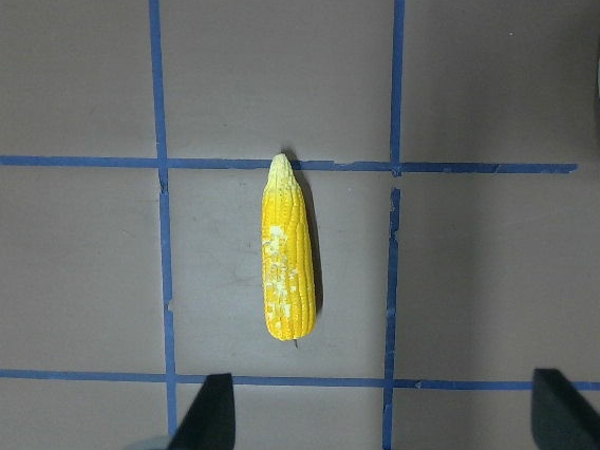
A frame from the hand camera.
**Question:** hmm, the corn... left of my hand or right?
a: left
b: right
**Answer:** a: left

